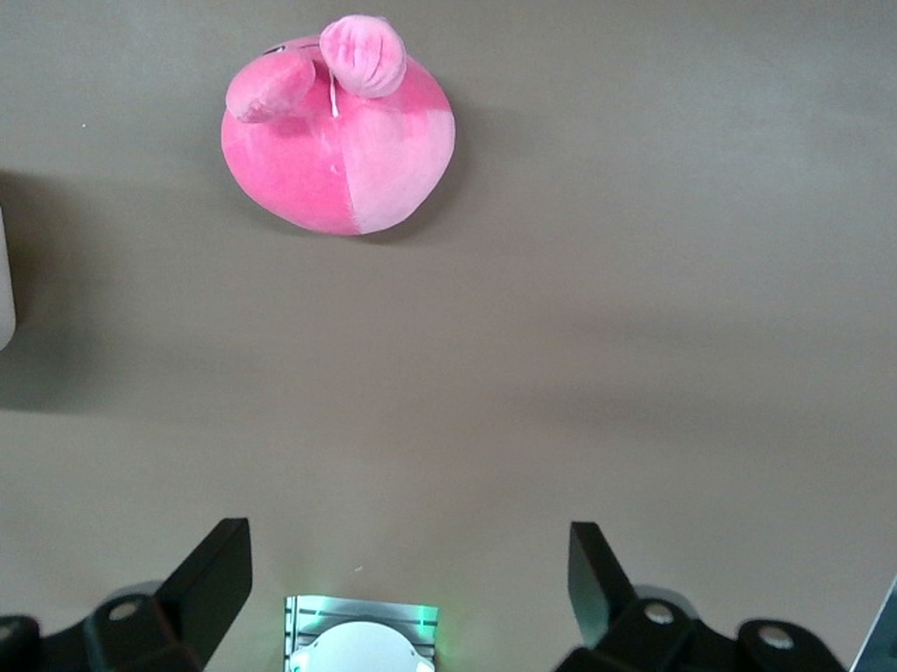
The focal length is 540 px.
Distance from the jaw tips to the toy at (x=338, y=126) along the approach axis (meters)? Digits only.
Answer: 0.234
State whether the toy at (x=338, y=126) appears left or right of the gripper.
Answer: left
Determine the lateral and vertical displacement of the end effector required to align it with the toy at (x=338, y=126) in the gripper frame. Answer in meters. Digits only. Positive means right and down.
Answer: (-0.066, -0.181)
